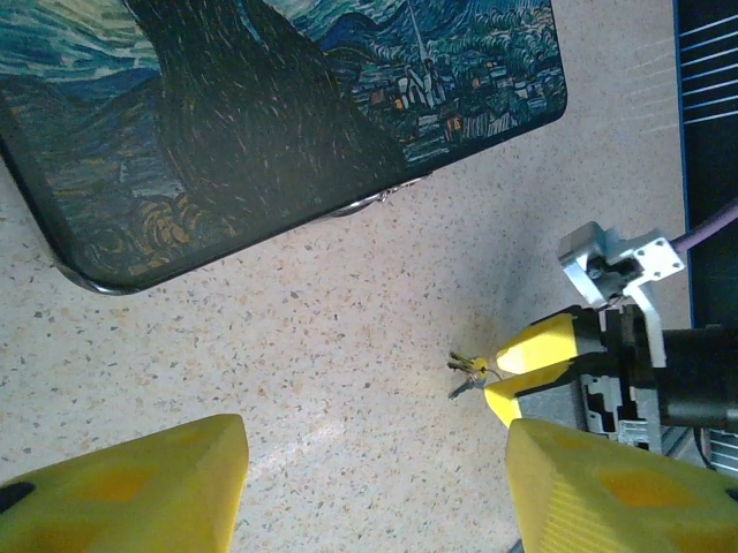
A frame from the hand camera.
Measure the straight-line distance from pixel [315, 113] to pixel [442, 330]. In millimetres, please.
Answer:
197
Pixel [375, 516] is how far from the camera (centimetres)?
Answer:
27.5
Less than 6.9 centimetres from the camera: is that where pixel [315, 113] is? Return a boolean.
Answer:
False
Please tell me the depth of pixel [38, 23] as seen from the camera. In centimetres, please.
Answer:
10.0
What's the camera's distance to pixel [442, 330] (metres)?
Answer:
0.306
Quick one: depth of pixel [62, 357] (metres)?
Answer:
0.175
